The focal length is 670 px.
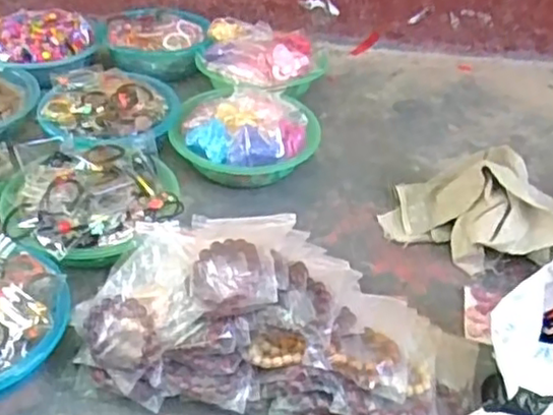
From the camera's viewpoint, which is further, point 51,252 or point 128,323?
point 51,252

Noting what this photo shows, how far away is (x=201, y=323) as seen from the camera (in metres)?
0.75

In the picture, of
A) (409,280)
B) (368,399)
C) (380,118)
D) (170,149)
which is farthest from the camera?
(380,118)

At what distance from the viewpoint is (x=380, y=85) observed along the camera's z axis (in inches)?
54.34

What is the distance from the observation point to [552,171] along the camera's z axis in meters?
1.22

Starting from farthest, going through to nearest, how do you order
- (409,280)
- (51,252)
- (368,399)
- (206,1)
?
(206,1)
(409,280)
(51,252)
(368,399)

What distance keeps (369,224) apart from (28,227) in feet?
1.62

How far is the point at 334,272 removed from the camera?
31.72 inches

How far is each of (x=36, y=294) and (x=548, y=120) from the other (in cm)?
101.6

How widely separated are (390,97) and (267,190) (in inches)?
15.51

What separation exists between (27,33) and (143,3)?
27.4 cm

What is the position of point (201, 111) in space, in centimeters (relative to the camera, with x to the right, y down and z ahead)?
(-12.0, -15.4, 107.6)

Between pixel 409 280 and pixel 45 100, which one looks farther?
pixel 45 100

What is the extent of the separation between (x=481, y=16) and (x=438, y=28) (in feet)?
0.29

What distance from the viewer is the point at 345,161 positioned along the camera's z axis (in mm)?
1158

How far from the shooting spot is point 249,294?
711 mm

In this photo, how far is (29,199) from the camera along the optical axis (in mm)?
897

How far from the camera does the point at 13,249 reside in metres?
0.82

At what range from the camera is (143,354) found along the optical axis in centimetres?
73.6

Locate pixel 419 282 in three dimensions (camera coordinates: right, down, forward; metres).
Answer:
(0.199, 0.104, 0.955)

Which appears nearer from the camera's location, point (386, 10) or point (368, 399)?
point (368, 399)

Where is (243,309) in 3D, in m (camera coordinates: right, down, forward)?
(-0.037, 0.113, 0.744)

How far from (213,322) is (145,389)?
10.4 centimetres
